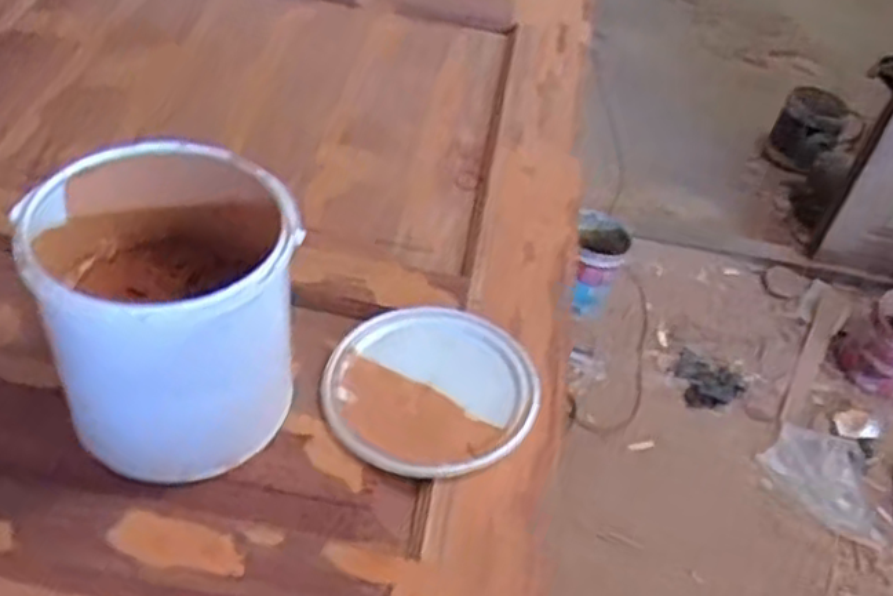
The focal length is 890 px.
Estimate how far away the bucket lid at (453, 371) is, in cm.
75.1
